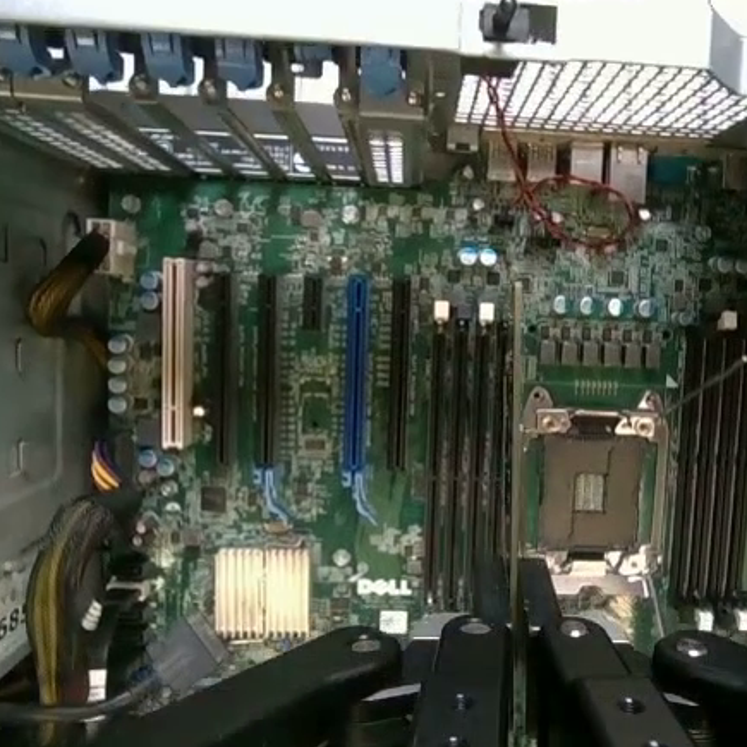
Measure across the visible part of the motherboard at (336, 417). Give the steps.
True size ~ 27.1 cm
Edge pixels: (111, 426), (674, 405)
Apparent size = sqrt((674 - 111)**2 + (426 - 405)**2) = 563 px
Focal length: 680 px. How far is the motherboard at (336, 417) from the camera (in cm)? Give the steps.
Depth = focal length * true size / apparent size = 680 * 27.1 / 563 = 32.7 cm
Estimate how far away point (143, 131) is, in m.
0.238
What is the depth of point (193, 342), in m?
0.313
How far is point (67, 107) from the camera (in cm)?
21.1
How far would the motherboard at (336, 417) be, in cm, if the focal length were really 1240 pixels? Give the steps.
Depth = focal length * true size / apparent size = 1240 * 27.1 / 563 = 59.7 cm
